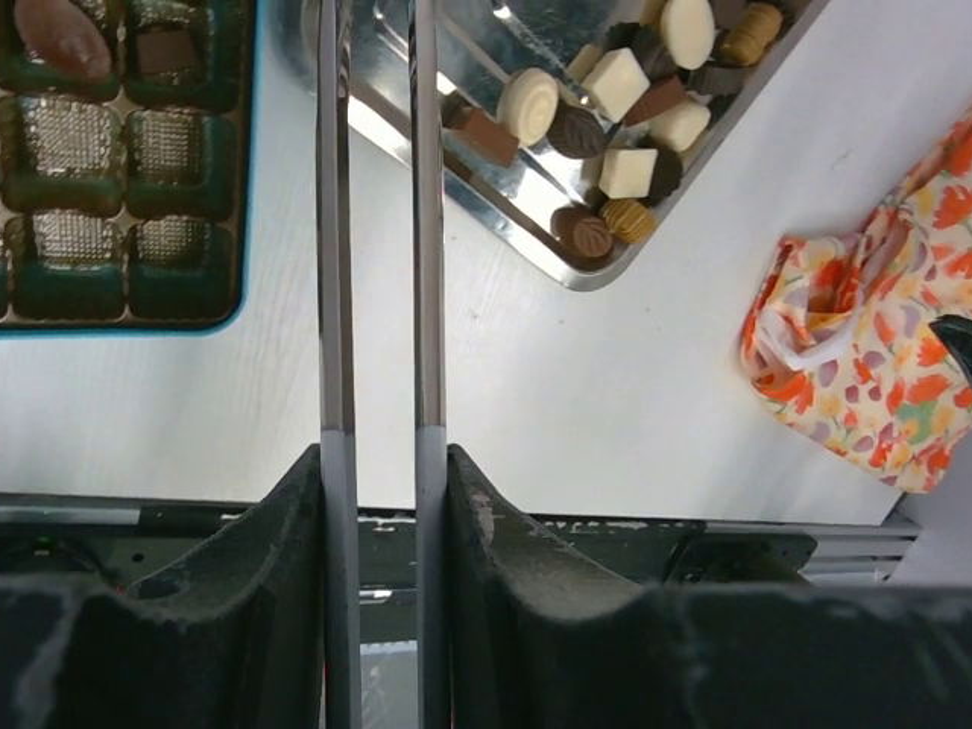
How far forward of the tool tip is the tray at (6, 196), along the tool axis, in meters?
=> 0.123 m
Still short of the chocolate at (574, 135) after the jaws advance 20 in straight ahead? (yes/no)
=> No
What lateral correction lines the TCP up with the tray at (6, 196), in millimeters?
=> Left 141 mm
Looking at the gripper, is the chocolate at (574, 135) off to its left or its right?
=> Right
